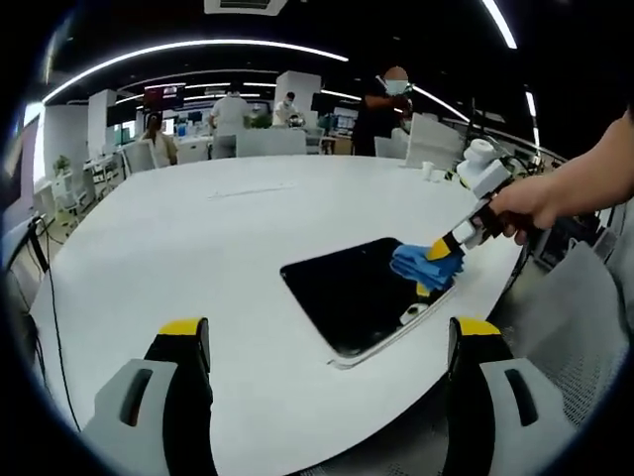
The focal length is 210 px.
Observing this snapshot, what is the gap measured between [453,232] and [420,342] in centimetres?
15.6

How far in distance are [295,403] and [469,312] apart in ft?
0.857

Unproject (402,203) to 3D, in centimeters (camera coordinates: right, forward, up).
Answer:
(24.3, 63.3, 9.7)

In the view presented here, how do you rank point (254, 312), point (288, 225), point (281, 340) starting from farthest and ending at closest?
point (288, 225) → point (254, 312) → point (281, 340)

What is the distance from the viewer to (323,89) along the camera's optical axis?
4276mm

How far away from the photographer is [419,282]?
0.290 m

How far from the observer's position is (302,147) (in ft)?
4.407

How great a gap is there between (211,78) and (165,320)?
5765mm

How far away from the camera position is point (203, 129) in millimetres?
3369

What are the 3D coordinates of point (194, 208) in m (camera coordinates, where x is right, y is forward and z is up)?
(-0.347, 0.473, 0.067)

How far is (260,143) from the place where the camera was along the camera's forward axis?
116.6 centimetres

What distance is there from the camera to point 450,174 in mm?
1232

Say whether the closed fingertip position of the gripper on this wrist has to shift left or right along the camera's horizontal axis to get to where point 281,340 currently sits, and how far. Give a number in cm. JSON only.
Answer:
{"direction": "left", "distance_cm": 4.5}

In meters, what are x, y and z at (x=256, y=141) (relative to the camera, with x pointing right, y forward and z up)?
(-0.430, 1.147, 0.568)

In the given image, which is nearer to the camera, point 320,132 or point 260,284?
point 260,284

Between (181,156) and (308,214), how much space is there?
2679 millimetres

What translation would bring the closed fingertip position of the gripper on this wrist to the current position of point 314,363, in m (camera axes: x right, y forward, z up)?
(-0.009, 0.055, -0.077)

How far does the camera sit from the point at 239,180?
27.67 inches

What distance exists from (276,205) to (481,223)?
0.451 meters

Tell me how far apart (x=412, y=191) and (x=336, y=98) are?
4.892 m

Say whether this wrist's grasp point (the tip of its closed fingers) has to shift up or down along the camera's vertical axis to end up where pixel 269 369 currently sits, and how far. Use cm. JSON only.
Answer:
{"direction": "down", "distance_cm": 8.0}

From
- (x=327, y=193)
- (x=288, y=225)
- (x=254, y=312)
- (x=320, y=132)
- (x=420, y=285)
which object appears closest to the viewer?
(x=254, y=312)

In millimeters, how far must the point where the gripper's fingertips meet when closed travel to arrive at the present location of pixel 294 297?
140

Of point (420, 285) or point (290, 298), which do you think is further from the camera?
point (420, 285)

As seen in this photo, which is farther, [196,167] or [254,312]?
[196,167]

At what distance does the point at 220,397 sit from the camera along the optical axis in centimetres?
13.0

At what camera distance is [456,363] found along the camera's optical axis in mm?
65
